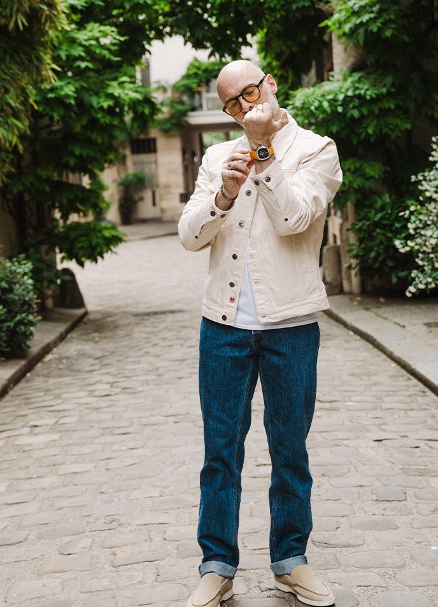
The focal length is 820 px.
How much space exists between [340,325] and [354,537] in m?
6.53

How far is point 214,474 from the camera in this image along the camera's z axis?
122 inches

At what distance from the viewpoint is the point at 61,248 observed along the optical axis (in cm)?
1162

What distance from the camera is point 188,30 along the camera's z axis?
12250 mm

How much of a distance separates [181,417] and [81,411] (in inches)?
36.8

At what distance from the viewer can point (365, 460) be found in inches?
198

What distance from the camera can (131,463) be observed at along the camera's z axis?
523 centimetres

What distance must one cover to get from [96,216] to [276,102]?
9549 mm

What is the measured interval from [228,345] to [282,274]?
329 millimetres

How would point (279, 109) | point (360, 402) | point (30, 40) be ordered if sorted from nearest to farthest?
point (279, 109) < point (360, 402) < point (30, 40)

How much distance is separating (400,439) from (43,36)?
5.83 meters

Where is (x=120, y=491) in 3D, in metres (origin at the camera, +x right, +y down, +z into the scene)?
(-0.57, 1.09, 4.72)

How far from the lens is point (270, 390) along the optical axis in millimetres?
3064

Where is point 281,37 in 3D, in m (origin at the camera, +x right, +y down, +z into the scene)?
(1.02, -4.32, 13.43)

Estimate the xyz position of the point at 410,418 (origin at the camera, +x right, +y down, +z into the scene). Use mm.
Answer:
(1400, 841, 5964)

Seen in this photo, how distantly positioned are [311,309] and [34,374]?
592cm

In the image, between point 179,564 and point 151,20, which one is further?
point 151,20

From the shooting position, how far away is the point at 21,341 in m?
8.39

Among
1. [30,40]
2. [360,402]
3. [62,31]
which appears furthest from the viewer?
[62,31]

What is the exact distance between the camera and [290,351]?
9.83ft

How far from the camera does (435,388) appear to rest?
6590 millimetres

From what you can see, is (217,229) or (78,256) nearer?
(217,229)
